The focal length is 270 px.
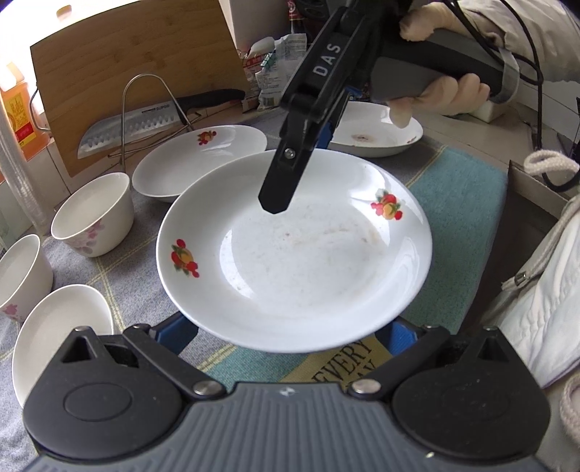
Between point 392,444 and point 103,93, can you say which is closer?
point 392,444

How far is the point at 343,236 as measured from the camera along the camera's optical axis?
0.19 metres

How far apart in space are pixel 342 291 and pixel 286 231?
0.06 metres

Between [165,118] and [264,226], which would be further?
[165,118]

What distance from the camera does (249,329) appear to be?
0.431ft

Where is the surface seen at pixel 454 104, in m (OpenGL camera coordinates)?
(0.117, 0.096, -0.143)

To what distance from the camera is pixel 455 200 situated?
264mm

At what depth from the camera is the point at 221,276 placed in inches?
6.63

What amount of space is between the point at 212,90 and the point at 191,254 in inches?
14.48

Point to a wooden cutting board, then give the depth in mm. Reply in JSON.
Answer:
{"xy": [127, 73], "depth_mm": 303}

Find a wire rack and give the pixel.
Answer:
(152, 123)

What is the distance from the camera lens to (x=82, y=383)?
1.94 inches

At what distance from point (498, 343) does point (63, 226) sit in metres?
0.37

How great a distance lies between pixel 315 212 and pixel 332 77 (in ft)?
0.39

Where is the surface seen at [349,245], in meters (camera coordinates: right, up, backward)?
(0.044, -0.002, -0.183)

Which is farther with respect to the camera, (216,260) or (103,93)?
(103,93)

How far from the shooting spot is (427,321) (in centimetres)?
17.5

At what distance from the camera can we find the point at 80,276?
233 mm

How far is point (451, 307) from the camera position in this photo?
179mm
